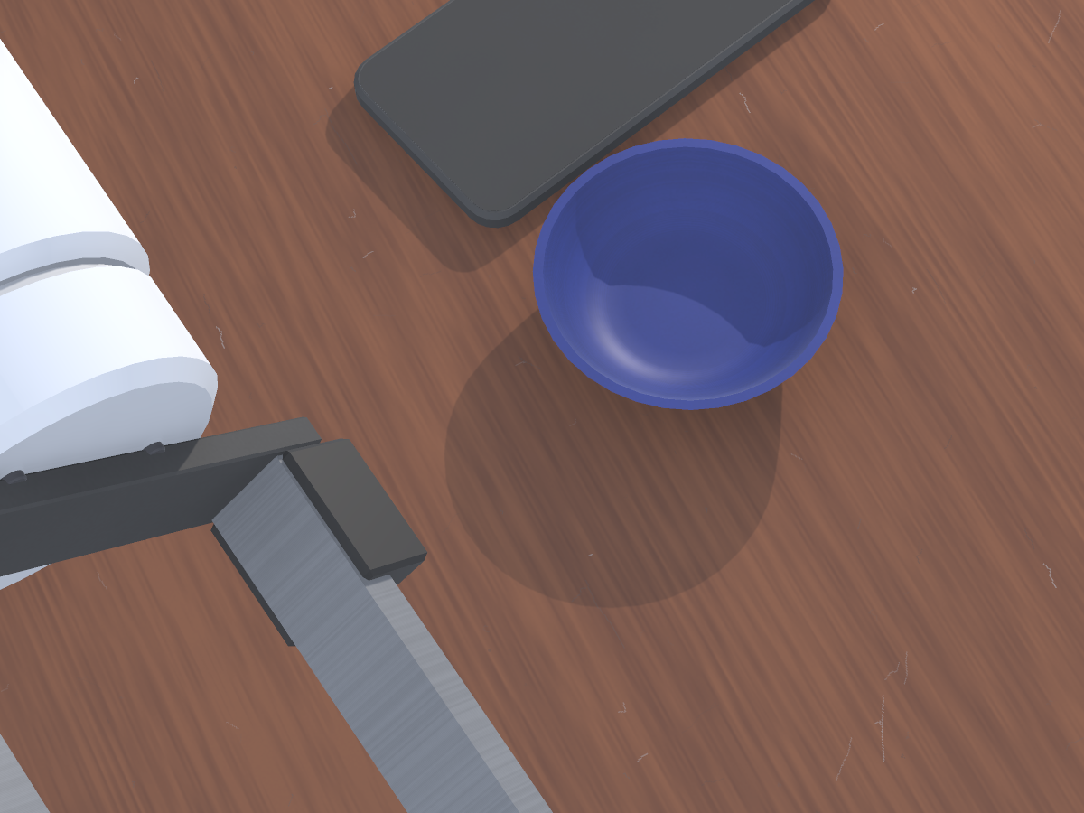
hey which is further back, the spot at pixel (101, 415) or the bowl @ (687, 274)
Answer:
The bowl @ (687, 274)
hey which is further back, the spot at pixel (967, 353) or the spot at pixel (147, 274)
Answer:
The spot at pixel (967, 353)
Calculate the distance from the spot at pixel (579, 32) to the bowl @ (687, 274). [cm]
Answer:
9.1 centimetres
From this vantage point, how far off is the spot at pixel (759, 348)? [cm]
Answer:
72.9 centimetres
